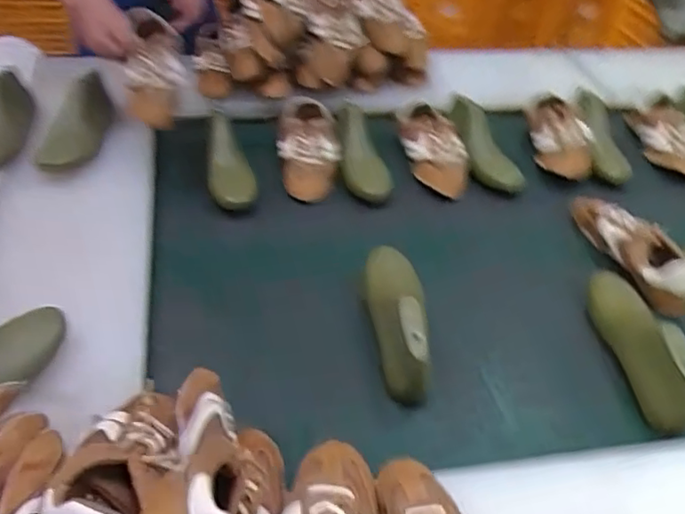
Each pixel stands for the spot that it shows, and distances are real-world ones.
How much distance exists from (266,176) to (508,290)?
471 millimetres

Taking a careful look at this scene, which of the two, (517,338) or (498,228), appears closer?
(517,338)

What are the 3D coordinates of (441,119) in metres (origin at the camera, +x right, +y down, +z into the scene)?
(0.193, -0.269, 1.236)

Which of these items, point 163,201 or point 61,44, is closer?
point 163,201

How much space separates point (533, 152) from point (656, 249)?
0.356 m

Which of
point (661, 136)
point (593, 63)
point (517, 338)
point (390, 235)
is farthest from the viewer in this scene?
point (593, 63)

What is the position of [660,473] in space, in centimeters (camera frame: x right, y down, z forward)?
(36.2, 24.7, 73.4)

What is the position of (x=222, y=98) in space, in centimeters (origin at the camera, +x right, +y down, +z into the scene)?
(-23.9, -31.6, 123.0)

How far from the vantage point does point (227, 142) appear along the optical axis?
1119 mm

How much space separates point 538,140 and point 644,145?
258 mm

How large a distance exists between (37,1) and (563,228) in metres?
2.006

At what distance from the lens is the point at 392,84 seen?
4.358ft

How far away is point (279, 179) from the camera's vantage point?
1149 mm

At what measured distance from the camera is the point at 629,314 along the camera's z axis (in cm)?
88.0

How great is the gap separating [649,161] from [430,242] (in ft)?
2.078

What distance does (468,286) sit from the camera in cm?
102.6

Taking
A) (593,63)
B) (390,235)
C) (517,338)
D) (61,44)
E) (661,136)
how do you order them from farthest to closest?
(61,44) > (593,63) > (661,136) > (390,235) > (517,338)

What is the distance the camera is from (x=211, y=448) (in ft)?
1.678

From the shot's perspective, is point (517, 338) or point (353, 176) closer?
point (517, 338)

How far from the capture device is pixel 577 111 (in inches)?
53.31

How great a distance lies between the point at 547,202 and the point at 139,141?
0.756 m

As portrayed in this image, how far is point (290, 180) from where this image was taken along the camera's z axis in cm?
112.4

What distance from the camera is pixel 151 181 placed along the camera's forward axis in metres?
1.093
